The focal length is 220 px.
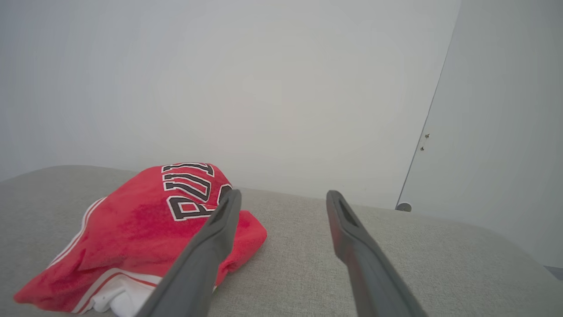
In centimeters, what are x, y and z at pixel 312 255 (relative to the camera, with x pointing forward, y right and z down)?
(29.0, 4.3, 13.0)

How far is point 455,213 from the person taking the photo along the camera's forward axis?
631 millimetres

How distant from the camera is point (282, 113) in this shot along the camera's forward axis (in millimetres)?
584

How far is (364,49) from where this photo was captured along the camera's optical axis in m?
0.496

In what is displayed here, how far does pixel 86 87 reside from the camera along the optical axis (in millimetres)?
625

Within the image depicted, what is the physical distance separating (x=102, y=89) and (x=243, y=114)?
428 mm

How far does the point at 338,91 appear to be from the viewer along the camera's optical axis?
54.3cm

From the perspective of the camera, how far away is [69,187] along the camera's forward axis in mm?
418

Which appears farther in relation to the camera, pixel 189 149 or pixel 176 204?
pixel 189 149

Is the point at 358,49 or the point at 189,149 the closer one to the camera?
the point at 358,49

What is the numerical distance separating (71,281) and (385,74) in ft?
2.040

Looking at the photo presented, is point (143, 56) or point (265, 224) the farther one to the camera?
point (143, 56)

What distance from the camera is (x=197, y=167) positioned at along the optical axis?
0.263 m

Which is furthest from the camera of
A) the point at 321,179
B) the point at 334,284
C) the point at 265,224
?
the point at 321,179

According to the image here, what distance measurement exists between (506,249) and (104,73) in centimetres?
100.6

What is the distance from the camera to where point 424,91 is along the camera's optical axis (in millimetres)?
513

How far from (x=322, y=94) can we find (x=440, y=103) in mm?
291

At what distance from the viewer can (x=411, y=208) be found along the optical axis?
2.127 feet

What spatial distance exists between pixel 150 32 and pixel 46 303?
1.947ft

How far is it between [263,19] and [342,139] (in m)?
0.353

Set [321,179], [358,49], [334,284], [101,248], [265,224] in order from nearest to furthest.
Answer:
[101,248]
[334,284]
[265,224]
[358,49]
[321,179]

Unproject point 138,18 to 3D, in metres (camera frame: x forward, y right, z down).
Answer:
(0.532, -0.357, -0.351)

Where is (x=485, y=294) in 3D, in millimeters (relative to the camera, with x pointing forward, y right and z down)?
(258, 260, 172)
